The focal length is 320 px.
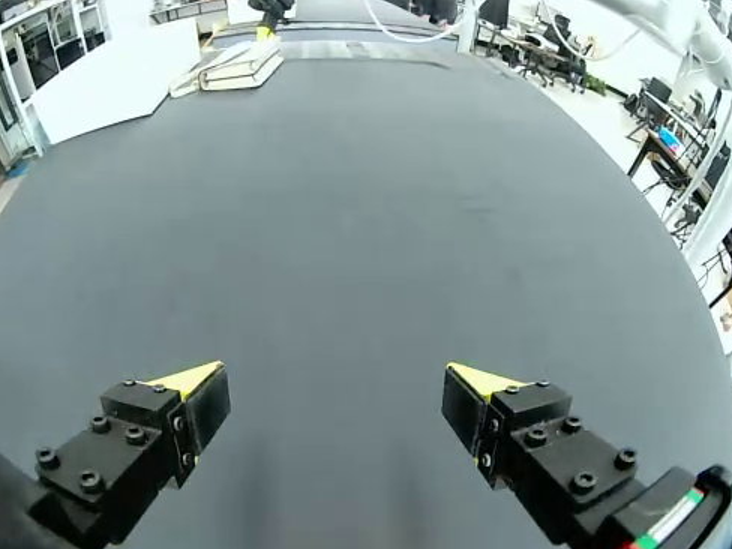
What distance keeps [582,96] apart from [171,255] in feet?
16.077

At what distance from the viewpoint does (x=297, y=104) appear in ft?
1.633

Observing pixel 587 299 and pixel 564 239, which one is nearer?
pixel 587 299

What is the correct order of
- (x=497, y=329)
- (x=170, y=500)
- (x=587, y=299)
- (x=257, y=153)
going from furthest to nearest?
1. (x=257, y=153)
2. (x=587, y=299)
3. (x=497, y=329)
4. (x=170, y=500)

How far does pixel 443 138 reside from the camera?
0.463m

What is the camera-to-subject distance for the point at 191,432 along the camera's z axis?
3.08 inches

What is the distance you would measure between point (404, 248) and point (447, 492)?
23.1 centimetres

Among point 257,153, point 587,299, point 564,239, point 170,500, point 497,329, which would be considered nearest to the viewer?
point 170,500

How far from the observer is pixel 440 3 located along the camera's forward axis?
2.119m

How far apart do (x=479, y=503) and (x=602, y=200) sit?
0.508 m

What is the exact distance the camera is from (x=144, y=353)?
8.77 inches

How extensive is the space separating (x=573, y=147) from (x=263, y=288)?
26.17 inches

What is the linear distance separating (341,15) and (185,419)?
1.682 metres

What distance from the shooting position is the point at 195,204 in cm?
33.1

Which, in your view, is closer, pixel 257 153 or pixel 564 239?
pixel 564 239

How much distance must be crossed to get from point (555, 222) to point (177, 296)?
461mm

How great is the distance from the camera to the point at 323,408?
0.729ft

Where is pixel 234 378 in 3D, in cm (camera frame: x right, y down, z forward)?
(-10.1, 8.4, 22.6)

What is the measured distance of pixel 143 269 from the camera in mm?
271

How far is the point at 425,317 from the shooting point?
0.277 m

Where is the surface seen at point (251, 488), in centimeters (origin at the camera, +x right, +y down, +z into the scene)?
(-7.7, 15.4, 17.8)

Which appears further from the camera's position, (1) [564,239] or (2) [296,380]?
(1) [564,239]

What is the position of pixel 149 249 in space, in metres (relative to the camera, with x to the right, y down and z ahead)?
(-0.234, -0.025, 0.286)
